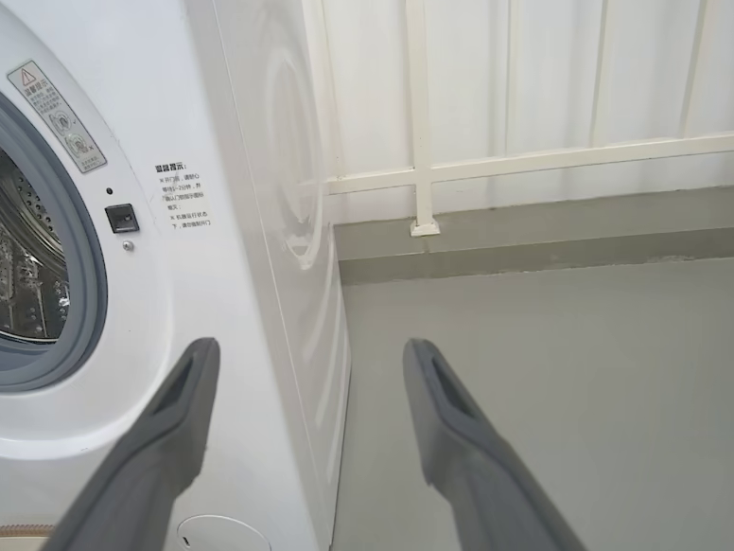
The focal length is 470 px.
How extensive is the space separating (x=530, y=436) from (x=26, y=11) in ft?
2.378

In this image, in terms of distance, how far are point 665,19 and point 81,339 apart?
1162 millimetres

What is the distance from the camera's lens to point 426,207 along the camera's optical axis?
1.115m

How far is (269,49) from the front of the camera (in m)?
0.384

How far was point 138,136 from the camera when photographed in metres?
0.282

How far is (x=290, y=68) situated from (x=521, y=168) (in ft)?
2.472

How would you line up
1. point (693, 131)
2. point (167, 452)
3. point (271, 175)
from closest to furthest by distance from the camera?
1. point (167, 452)
2. point (271, 175)
3. point (693, 131)

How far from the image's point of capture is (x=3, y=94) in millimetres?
286

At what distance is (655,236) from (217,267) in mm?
986

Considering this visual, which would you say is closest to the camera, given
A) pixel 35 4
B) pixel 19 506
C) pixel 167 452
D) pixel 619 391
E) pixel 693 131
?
pixel 167 452

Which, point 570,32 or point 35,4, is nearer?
point 35,4

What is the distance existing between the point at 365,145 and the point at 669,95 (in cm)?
63.6

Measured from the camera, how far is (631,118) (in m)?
1.066

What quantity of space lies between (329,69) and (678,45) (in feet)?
2.290

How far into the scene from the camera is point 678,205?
1.124m

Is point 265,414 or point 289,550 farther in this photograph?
point 289,550

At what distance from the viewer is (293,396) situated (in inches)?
16.84

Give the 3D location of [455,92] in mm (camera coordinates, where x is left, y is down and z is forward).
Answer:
(-187, -393, 1023)

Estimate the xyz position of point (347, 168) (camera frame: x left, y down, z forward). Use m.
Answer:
(0.045, -0.251, 1.089)

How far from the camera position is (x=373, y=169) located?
1.092 m

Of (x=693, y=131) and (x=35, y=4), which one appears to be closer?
(x=35, y=4)

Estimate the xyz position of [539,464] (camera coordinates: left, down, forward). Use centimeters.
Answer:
(-22.4, 24.7, 64.1)

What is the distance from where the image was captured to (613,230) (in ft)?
3.472
